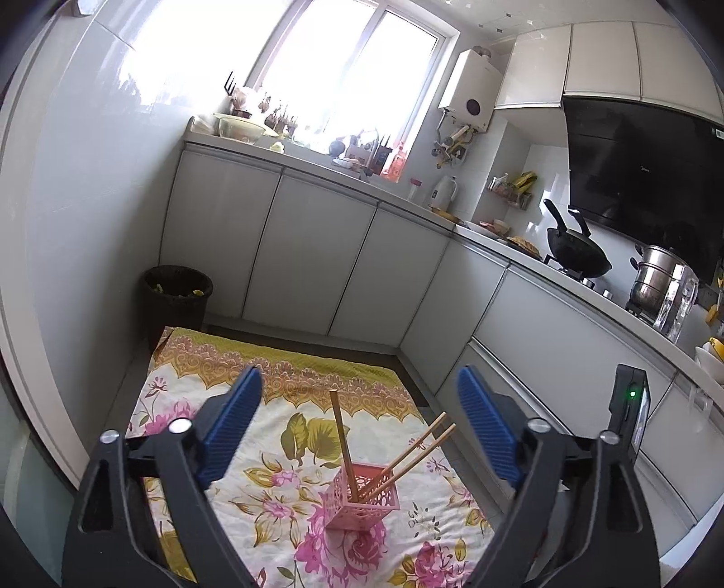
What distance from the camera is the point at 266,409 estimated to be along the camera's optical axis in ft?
1.573

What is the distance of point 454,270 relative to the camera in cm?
120.8

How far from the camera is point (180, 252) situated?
91.1 cm

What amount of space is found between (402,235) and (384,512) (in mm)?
1067

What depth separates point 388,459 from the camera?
0.479 m

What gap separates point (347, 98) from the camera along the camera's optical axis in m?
1.410

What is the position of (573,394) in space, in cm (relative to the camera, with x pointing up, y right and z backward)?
(-28.7, 61.7, -60.6)

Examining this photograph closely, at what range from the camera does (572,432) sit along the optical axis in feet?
1.854

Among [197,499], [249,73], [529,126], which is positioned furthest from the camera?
[529,126]

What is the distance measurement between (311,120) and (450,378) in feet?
5.145

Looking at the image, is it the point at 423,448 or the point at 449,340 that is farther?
the point at 449,340

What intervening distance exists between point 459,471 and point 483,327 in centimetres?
57.4

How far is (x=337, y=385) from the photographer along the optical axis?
0.638 meters

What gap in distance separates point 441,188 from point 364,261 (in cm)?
84.5

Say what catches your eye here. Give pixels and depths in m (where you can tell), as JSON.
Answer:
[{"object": "floral cloth", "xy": [290, 434], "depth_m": 0.451}, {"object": "black bin", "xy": [178, 290]}]

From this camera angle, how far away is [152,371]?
0.410m

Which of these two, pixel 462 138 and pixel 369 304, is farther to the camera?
pixel 462 138

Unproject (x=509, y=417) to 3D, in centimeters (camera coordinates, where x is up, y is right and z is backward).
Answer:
(-4.2, 5.1, -8.0)
